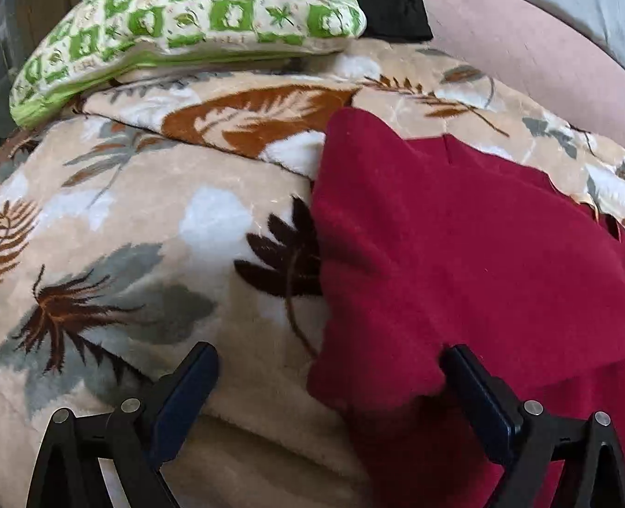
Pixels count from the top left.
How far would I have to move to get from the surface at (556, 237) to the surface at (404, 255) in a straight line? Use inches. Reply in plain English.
distance from the surface at (556, 237) to the surface at (404, 255) is roughly 4.2 in
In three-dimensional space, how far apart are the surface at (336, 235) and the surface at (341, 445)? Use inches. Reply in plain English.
The real-world distance between the surface at (336, 235) and the surface at (341, 445) is approximately 3.2 in.
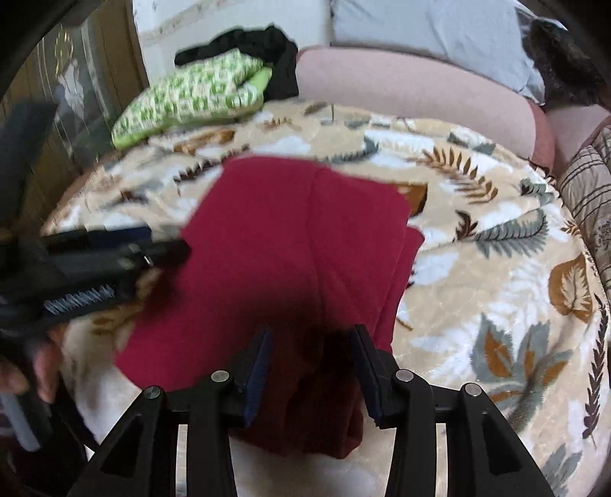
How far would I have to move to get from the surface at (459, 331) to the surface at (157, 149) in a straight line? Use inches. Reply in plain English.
distance from the surface at (459, 331) to the surface at (157, 149) is roughly 27.7 in
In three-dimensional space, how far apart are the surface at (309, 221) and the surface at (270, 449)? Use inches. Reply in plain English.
The real-world distance between the surface at (309, 221) and the surface at (270, 449) is approximately 6.2 in.
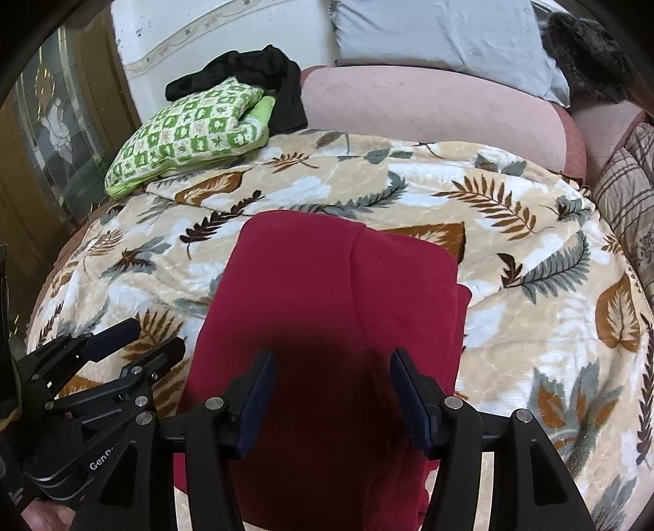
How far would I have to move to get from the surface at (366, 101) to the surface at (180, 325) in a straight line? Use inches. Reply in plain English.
distance from the surface at (366, 101) to the surface at (180, 325) is roughly 20.6 in
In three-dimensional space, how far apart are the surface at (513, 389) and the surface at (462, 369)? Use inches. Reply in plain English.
The real-world distance between the surface at (513, 389) and the surface at (462, 369) is approximately 2.1 in.
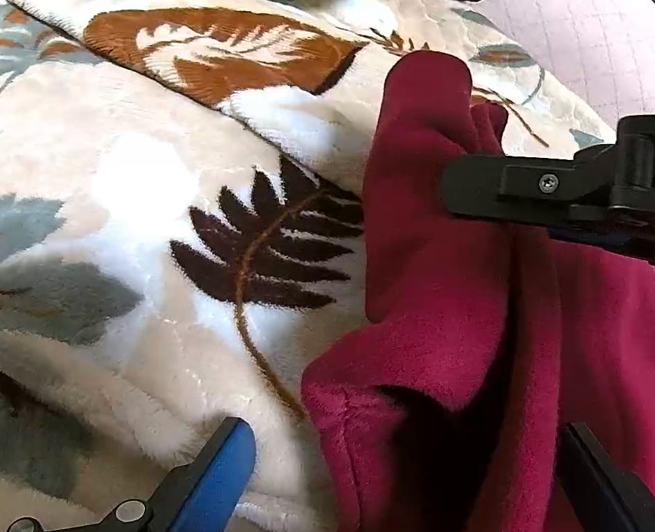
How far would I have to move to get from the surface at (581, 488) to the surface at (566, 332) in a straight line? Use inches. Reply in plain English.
distance from the surface at (581, 488) to the surface at (566, 332) is roughly 3.0 in
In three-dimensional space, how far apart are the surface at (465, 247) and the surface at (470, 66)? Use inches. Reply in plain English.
The real-world distance between the surface at (465, 247) and the surface at (470, 66) is approximately 12.5 in.
